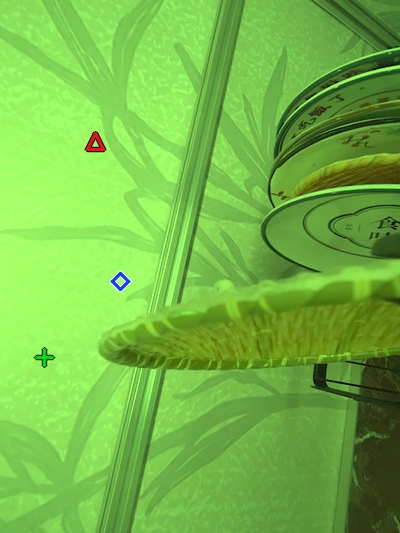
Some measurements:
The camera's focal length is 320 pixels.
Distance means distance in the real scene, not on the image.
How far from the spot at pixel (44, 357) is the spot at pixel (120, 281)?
roughly 135 mm
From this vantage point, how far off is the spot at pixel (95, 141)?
roughly 468 mm
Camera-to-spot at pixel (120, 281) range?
roughly 464 mm
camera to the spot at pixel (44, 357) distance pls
roughly 411 mm
